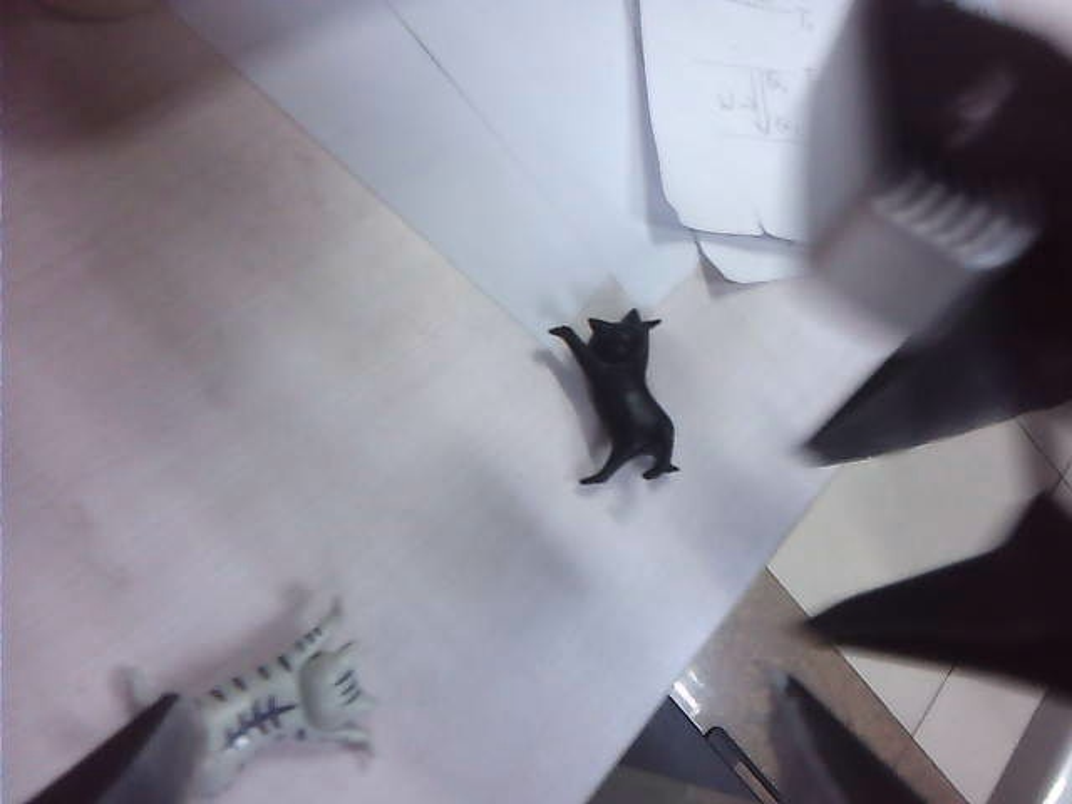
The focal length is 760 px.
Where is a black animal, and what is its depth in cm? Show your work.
Pixel: (612, 359)
Edge pixels: (603, 322), (631, 457)
Apparent size = √((631 - 603)² + (457 - 322)²) = 138 px
True size ≈ 4.5 cm
Depth = focal length × true size / apparent size = 760 × 4.5 / 138 = 24.8 cm
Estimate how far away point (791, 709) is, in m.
0.09
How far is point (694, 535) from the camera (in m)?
0.26
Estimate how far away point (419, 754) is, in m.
0.21
